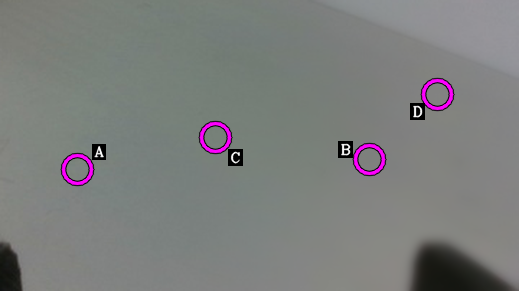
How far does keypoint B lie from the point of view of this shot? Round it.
53 centimetres
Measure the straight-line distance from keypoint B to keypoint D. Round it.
11 centimetres
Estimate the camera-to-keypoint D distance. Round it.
60 centimetres
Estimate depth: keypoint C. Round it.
53 centimetres
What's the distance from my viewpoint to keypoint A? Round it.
49 centimetres
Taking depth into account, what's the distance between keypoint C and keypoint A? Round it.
11 centimetres
